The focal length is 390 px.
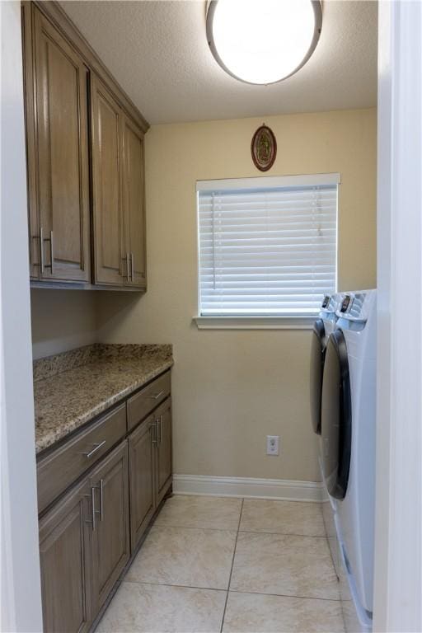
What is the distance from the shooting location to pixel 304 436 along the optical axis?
2426mm

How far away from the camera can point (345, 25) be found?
1553 millimetres

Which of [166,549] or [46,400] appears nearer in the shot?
[46,400]

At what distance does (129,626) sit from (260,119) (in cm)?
262

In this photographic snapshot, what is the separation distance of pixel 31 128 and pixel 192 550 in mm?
1994

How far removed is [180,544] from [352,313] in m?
1.56

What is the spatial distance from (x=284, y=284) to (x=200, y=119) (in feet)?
3.74

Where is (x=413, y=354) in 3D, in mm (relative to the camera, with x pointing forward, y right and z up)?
(604, 315, -60)

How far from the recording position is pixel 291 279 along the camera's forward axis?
2.42 metres

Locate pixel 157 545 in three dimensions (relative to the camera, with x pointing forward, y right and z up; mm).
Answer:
(2008, -275, -1183)

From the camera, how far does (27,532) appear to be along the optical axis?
0.75m

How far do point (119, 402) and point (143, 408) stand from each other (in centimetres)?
32

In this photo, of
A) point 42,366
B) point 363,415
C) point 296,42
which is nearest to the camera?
point 363,415

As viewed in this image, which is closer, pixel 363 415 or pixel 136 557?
pixel 363 415

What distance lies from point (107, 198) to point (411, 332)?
167cm

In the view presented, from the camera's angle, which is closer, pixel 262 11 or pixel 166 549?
pixel 262 11

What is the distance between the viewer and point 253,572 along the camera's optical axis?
5.95ft

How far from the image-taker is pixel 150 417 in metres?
2.08

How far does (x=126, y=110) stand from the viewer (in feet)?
7.01

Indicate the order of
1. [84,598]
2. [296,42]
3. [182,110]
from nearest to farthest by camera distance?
1. [84,598]
2. [296,42]
3. [182,110]

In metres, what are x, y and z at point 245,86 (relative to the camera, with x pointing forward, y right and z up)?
(1.98, 0.17, 1.17)

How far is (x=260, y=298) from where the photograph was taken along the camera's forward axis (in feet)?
8.07

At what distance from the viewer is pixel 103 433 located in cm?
149
